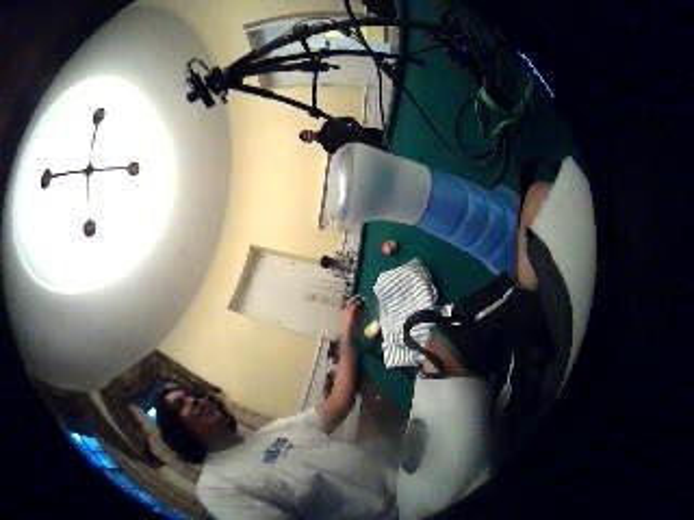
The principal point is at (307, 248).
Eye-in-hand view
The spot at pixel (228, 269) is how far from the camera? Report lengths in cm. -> 368.2 cm
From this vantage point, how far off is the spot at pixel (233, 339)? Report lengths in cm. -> 260.0 cm
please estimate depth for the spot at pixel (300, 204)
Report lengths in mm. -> 3423 mm
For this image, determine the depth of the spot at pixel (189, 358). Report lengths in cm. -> 219.7 cm
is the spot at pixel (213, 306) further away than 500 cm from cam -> no
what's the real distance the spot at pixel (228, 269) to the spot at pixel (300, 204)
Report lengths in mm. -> 2215 mm
